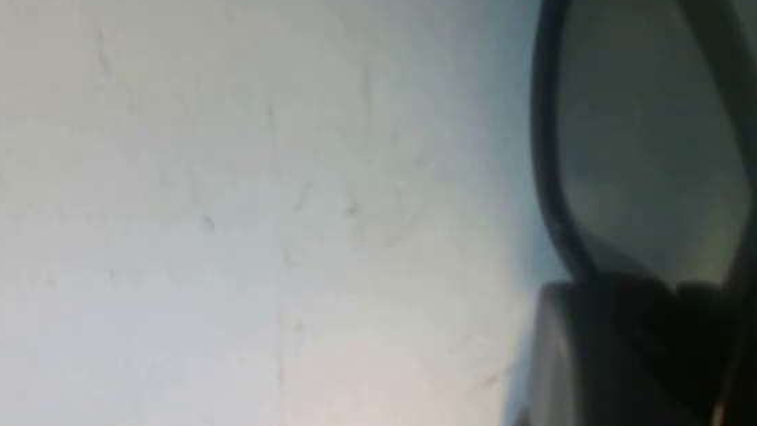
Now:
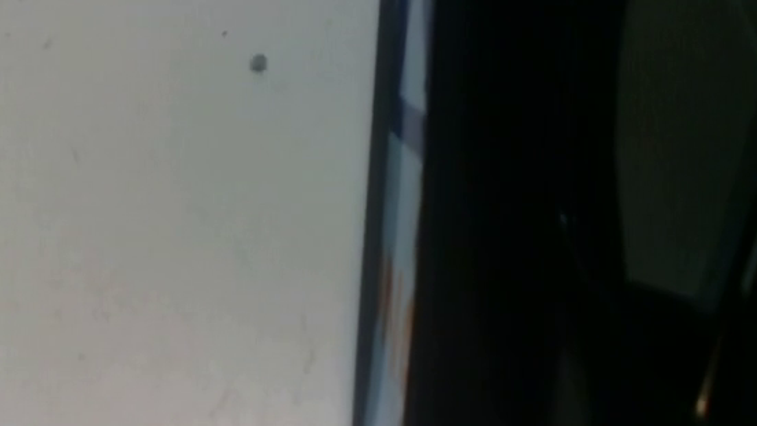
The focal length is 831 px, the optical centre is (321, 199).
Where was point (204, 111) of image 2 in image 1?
out of view
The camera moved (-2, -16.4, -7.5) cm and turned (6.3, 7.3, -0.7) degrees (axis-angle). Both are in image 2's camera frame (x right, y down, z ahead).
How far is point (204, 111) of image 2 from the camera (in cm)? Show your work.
Match in image 1: out of view, so can't triangulate
Depth by eye ≈ 16.1 cm
